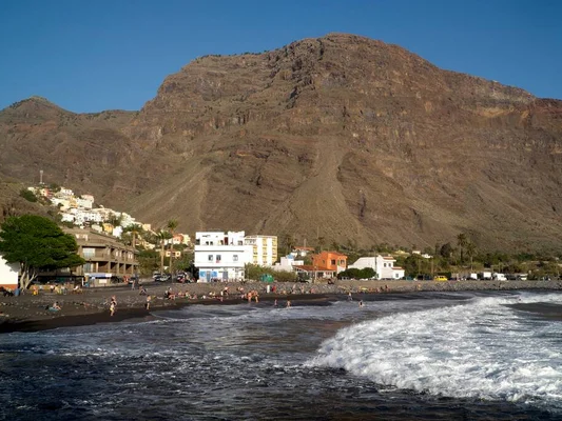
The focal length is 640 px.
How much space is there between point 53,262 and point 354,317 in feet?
93.5

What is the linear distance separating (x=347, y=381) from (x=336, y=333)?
41.2ft

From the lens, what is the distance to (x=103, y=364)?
67.4 ft

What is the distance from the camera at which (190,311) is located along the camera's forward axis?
45120 millimetres

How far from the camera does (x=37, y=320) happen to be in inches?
1381

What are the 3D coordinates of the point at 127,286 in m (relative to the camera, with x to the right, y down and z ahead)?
(-16.66, 8.28, 70.07)

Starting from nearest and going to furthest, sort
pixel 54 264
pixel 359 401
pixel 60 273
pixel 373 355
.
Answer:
pixel 359 401 → pixel 373 355 → pixel 54 264 → pixel 60 273

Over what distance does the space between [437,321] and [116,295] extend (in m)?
28.0

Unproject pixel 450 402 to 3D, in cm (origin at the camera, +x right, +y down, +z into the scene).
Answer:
(396, 448, 1491)

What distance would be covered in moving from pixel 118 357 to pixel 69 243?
38628mm

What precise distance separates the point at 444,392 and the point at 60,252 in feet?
153

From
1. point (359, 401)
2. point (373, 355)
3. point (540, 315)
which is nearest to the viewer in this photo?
point (359, 401)

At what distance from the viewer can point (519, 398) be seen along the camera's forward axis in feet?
49.6

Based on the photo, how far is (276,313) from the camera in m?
44.3

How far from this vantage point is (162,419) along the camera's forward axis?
1366 cm

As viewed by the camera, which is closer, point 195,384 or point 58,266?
point 195,384

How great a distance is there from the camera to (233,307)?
161 ft

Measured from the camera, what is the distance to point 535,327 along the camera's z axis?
106 ft

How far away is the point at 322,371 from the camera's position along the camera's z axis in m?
19.4

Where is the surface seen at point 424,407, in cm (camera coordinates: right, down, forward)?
(323, 446, 1444)

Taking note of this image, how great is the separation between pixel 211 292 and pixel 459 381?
5077 centimetres

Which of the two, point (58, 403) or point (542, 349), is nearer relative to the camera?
point (58, 403)

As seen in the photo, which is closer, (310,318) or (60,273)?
(310,318)
